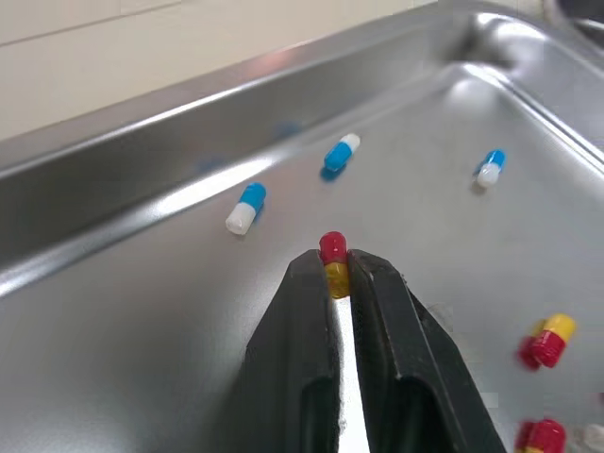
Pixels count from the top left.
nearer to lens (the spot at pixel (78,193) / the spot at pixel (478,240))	spot at pixel (78,193)
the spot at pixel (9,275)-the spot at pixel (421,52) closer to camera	spot at pixel (9,275)
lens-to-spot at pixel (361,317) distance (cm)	7.8
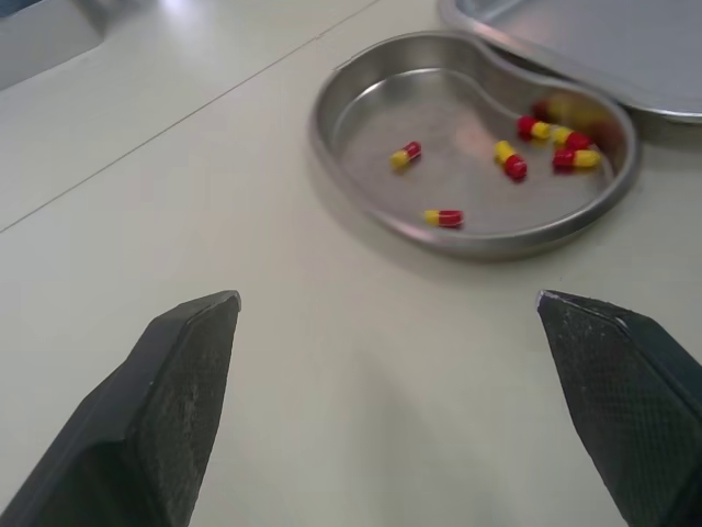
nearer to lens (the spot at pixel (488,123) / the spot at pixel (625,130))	spot at pixel (625,130)
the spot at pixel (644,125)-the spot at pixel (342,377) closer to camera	spot at pixel (342,377)
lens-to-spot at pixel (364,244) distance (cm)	20.6
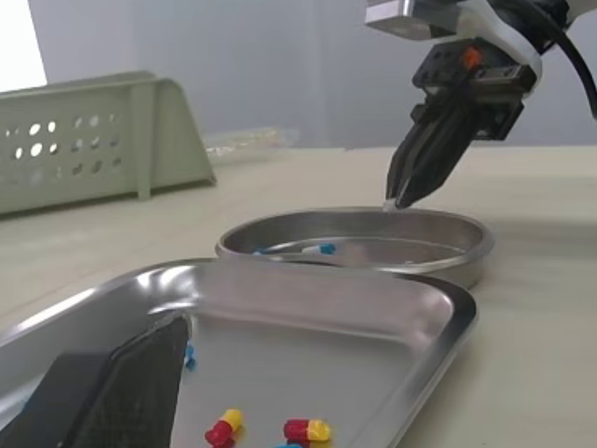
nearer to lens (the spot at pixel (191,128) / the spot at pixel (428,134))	spot at pixel (428,134)
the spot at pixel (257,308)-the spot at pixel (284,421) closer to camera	spot at pixel (284,421)
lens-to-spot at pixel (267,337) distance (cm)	32.4
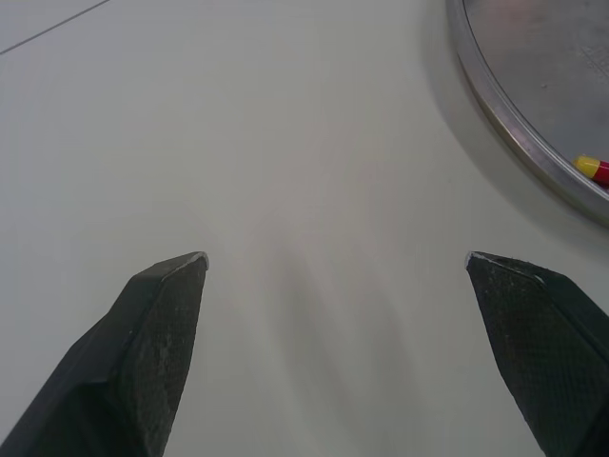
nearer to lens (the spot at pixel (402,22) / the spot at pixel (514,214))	spot at pixel (514,214)
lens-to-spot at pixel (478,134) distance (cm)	16.0
